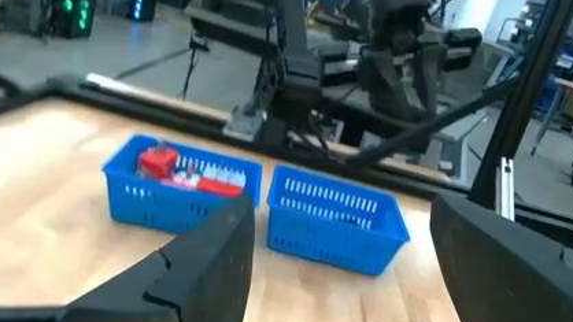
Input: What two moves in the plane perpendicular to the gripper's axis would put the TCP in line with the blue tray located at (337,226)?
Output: 2.6 cm right and 17.9 cm down
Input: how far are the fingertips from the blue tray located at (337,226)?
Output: about 33.2 cm
